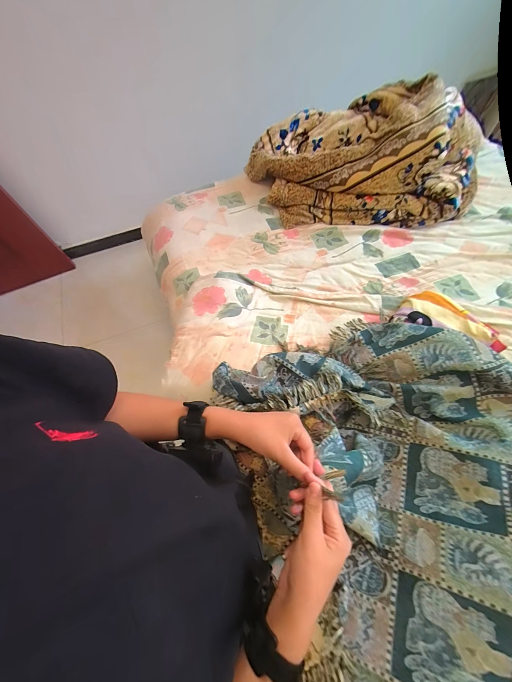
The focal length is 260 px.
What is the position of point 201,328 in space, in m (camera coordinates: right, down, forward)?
(-0.182, -0.042, 0.868)

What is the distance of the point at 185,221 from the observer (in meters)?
1.169

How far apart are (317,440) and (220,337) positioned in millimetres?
434

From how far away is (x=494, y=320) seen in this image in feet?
2.615

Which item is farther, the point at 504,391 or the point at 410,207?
the point at 410,207

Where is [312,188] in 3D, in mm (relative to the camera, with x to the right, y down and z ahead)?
(237, -634, 1076)

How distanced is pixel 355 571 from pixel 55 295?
6.548 feet

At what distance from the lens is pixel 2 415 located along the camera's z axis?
6.26 inches

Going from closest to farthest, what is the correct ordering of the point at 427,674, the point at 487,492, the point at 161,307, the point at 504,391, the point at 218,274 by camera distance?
1. the point at 427,674
2. the point at 487,492
3. the point at 504,391
4. the point at 218,274
5. the point at 161,307

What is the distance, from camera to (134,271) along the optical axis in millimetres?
1680

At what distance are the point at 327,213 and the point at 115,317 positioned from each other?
1.301m

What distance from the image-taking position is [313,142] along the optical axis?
1.142 m

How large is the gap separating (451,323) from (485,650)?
69.1 centimetres

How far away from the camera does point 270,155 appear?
1201 mm

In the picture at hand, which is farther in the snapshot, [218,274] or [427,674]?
[218,274]

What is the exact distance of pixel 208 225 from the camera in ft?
3.791

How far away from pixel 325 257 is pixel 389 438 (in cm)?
68.8

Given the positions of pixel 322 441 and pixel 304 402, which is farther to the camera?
pixel 304 402

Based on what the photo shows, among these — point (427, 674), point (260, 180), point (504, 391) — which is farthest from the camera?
point (260, 180)

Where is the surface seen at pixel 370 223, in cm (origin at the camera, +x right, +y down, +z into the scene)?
(47.5, -48.9, 107.3)

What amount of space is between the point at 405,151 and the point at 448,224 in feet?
1.123

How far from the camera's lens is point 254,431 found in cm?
33.1

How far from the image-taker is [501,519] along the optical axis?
0.543 metres
